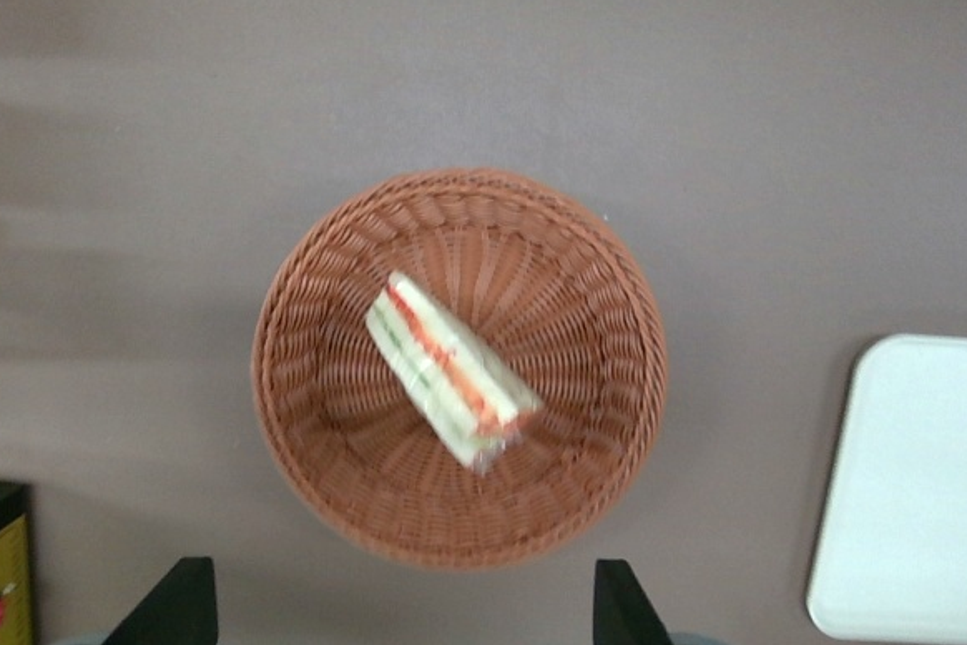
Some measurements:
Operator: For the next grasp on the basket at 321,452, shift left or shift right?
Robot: left
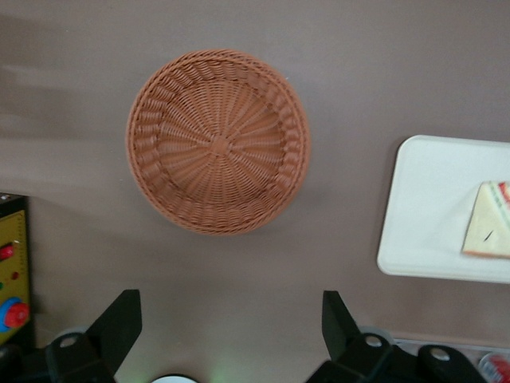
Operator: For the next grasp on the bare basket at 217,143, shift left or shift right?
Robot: left
